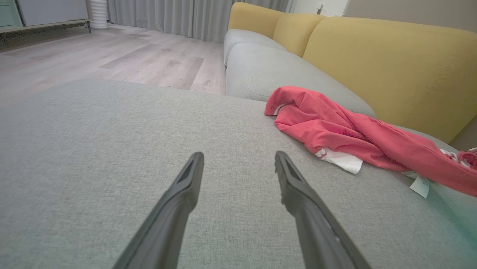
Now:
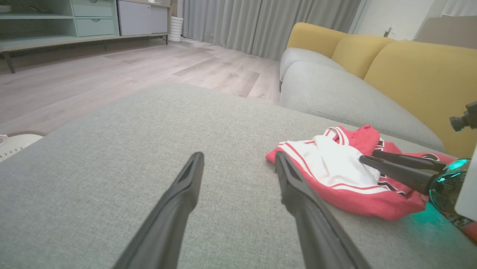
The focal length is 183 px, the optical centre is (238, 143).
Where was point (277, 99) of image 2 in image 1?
[224, 84]
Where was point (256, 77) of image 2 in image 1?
[200, 63]
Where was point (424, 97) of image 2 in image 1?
[355, 69]
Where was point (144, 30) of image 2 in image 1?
[56, 17]
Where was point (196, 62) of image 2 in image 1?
[128, 50]
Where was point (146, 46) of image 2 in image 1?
[63, 36]
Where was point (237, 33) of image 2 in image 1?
[174, 16]
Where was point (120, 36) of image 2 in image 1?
[24, 26]
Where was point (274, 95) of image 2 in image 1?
[220, 81]
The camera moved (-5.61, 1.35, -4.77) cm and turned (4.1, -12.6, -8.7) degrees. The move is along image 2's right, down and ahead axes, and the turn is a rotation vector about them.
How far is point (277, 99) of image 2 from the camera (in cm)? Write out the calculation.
Same point in image 1: (224, 84)
Lens distortion: small
With the camera's turn undone = (224, 84) rotated by (-4.1, 12.6, 8.7) degrees = (272, 99)
Parallax in x = 272 - 277 = -5 px, too small to triangulate
Estimated depth ≈ 166.2 cm
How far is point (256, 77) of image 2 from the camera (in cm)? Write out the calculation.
Same point in image 1: (200, 63)
Lens distortion: small
With the camera's turn undone = (200, 63) rotated by (-4.1, 12.6, 8.7) degrees = (252, 78)
Parallax in x = 252 - 256 = -4 px, too small to triangulate
Estimated depth ≈ 215.8 cm
